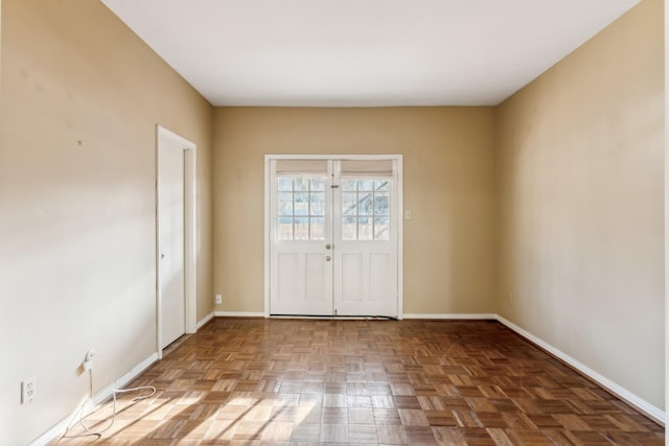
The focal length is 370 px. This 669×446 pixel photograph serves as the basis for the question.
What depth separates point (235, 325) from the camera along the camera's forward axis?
4.36 meters

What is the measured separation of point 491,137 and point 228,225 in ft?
11.5

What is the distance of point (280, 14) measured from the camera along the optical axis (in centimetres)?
260

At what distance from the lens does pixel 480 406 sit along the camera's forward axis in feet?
8.07

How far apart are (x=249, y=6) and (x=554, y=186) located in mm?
2984

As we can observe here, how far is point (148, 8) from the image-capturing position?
2.55 meters

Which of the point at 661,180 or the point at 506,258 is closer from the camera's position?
the point at 661,180

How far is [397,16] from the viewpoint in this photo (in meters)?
2.63

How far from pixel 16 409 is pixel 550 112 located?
4.43 metres

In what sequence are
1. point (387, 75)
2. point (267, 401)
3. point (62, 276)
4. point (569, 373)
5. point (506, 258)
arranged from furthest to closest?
point (506, 258) → point (387, 75) → point (569, 373) → point (267, 401) → point (62, 276)

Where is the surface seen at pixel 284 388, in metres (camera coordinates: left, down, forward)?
(0.37, 1.22, 2.74)

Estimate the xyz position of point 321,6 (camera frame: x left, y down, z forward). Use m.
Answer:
(0.09, -1.47, 2.51)

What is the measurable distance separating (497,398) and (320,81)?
324 cm

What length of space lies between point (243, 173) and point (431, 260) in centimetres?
262

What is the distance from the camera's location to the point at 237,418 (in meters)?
2.32

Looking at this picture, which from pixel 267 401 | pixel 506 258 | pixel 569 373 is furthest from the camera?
pixel 506 258

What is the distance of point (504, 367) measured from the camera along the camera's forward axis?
10.3ft

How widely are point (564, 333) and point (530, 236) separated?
3.37 ft

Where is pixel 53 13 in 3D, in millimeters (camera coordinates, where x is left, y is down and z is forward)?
(1558, -1166, 2059)

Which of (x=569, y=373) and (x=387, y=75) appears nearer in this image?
(x=569, y=373)

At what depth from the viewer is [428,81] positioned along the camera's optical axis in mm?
3861

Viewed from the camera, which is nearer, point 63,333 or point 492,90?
point 63,333

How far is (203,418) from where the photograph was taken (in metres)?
2.32
